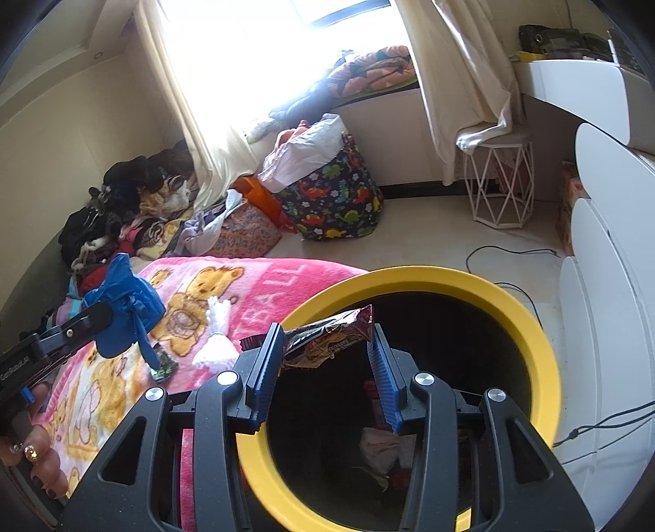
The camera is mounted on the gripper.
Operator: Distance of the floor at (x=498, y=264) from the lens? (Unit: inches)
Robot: The floor at (x=498, y=264) appears at a camera distance of 31.9in.
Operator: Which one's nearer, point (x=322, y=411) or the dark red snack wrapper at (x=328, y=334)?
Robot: Comparing point (x=322, y=411) and the dark red snack wrapper at (x=328, y=334), the smaller distance from the camera belongs to the dark red snack wrapper at (x=328, y=334).
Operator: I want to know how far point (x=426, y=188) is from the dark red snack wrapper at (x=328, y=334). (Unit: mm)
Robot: The distance of point (x=426, y=188) from the dark red snack wrapper at (x=328, y=334) is about 1431mm.
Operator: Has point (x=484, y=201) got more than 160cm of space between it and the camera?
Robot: no
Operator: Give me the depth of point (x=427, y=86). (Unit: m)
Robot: Point (x=427, y=86) is at a depth of 0.797m.
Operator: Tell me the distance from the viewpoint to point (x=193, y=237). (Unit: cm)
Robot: Seen from the camera, point (x=193, y=237) lies at a depth of 132.0cm.
